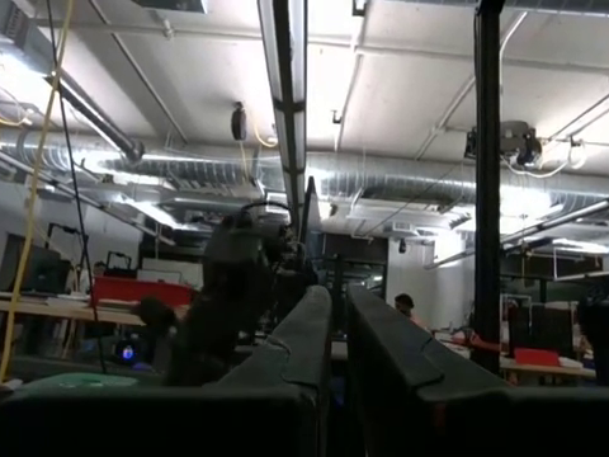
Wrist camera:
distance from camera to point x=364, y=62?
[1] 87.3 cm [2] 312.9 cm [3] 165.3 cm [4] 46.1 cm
2
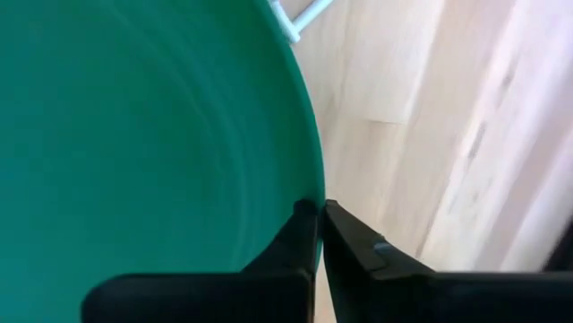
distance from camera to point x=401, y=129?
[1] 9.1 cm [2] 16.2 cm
2
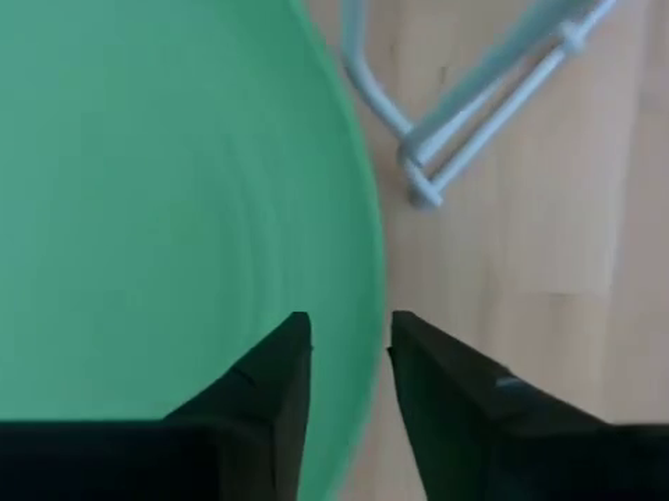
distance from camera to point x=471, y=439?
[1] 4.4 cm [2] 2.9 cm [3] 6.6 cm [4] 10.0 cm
3
